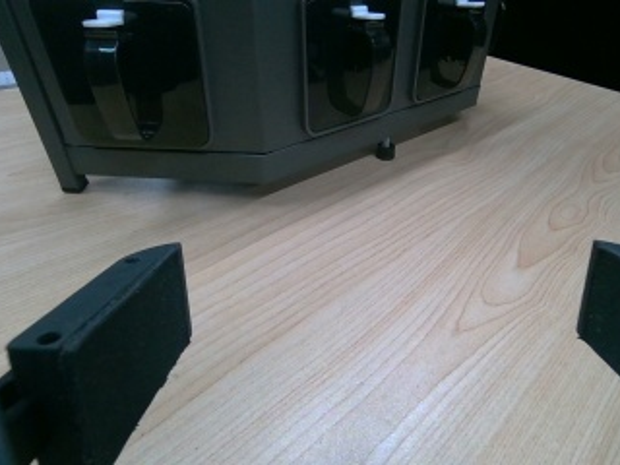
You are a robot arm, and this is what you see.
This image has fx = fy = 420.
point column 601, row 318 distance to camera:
8.7 centimeters
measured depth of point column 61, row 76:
23.0 centimeters
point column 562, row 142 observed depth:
38.1 centimeters
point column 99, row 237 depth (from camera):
24.6 centimeters
